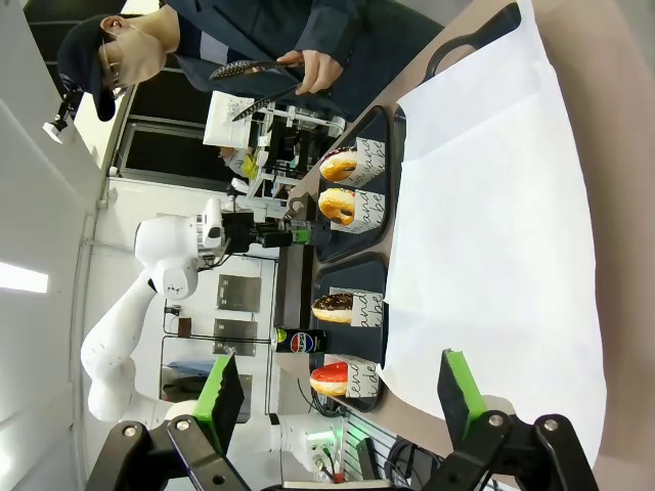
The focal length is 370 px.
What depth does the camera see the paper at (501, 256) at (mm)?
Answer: Estimated at 326 millimeters.
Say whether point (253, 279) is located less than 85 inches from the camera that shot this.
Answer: No.
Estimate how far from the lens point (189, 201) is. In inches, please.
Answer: 139.9 inches, roughly.
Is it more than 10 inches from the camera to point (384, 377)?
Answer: Yes.
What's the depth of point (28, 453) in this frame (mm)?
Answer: 1853 millimeters from the camera.
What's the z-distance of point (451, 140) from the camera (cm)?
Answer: I'd estimate 41.4 centimeters.
